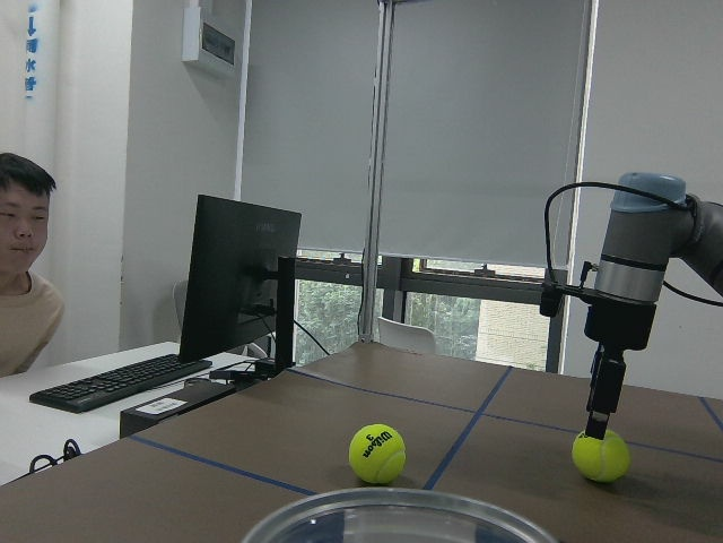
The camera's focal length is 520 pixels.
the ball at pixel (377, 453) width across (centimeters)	7
